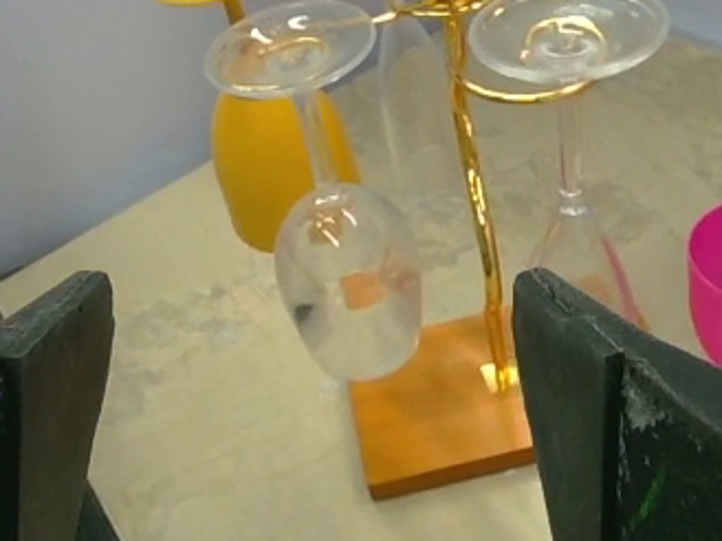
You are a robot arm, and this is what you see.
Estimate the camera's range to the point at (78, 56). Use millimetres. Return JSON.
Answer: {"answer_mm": 809}
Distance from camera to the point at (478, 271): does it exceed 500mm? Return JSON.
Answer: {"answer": true}
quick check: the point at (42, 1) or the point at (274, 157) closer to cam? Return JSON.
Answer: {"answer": "point at (274, 157)"}
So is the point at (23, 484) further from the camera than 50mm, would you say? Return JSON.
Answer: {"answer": true}
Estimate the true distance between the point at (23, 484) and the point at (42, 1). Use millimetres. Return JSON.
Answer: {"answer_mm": 757}
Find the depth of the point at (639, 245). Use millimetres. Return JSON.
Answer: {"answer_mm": 695}
